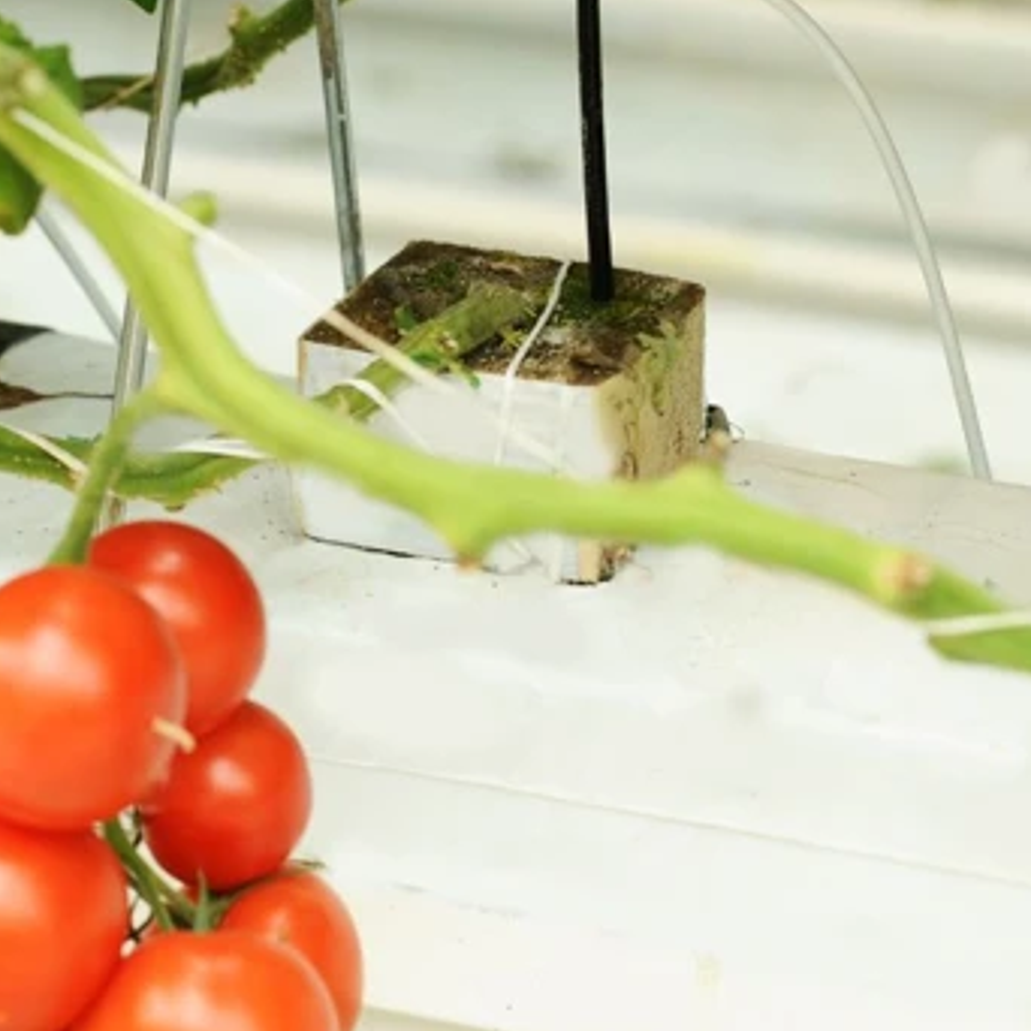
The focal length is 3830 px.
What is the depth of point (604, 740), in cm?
124.2
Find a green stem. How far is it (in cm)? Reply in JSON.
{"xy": [140, 471], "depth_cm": 114.9}
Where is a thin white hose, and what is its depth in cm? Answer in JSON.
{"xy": [887, 167], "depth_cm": 135.9}
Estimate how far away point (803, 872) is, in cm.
121.4
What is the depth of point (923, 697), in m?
1.231
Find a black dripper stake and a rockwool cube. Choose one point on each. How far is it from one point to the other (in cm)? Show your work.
Black dripper stake: at (598, 125), depth ≈ 127.0 cm
Rockwool cube: at (526, 411), depth ≈ 124.1 cm
Difference across the image ≈ 9.9 cm
Depth difference = 127.0 - 124.1 = 2.9 cm
Straight-line distance = √(difference across the image² + depth difference²) = √(9.9² + 2.9²) = 10.3 cm
